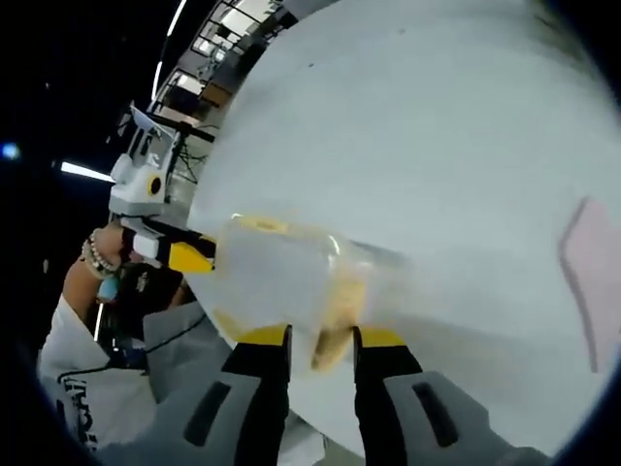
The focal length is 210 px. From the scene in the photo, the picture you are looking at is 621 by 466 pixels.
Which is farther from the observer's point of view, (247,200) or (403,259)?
(247,200)

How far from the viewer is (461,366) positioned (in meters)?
0.108

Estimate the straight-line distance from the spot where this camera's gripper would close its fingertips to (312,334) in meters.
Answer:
0.082

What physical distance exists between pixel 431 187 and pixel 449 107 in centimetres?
9.8

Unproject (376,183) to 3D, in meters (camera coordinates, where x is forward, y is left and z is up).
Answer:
(0.191, -0.057, 0.051)

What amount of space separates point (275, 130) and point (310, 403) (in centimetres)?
43.4

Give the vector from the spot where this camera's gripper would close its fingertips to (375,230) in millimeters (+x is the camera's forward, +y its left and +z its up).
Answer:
(56, -40, 61)

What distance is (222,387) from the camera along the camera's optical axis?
1.93 inches

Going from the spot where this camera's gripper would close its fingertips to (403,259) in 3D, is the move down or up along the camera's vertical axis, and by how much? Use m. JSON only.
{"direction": "up", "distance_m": 0.036}

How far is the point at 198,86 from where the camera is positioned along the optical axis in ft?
11.417

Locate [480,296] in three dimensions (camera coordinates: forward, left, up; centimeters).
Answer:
(11.4, -12.1, -4.5)

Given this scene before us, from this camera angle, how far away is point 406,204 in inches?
6.63

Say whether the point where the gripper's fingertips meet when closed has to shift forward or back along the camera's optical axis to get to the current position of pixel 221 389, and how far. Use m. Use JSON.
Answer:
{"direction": "back", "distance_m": 0.080}

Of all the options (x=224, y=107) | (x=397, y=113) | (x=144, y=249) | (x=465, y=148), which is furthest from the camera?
(x=224, y=107)

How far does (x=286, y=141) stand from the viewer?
30.7 cm

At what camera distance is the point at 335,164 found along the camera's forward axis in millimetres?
230

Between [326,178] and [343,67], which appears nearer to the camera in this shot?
[326,178]

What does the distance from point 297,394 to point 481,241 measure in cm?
25.9

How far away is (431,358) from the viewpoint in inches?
4.96

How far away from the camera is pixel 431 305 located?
139 millimetres

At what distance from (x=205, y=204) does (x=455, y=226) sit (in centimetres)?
58.4

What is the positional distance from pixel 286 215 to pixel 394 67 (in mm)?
261

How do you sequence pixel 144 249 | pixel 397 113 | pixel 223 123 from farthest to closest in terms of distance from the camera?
pixel 223 123, pixel 397 113, pixel 144 249

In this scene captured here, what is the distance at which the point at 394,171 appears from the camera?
181mm

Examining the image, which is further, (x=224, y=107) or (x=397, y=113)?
(x=224, y=107)

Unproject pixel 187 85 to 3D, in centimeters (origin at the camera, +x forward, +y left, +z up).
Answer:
(332.4, 330.1, 380.8)

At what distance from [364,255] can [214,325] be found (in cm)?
35.3
